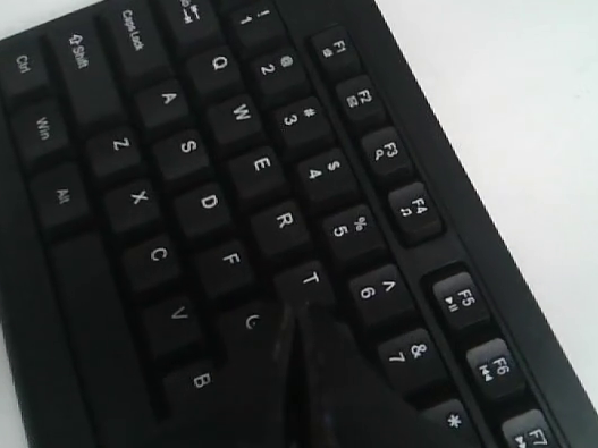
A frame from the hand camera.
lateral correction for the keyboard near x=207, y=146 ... Left.
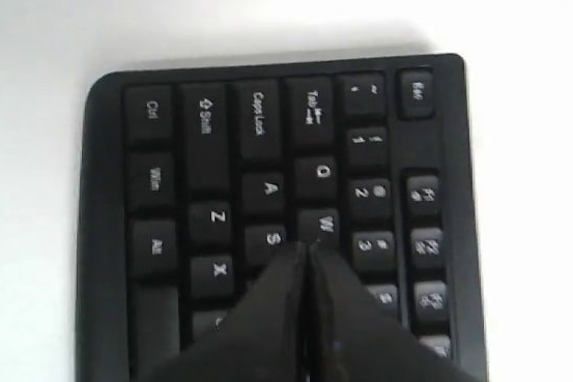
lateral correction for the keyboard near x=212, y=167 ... Left.
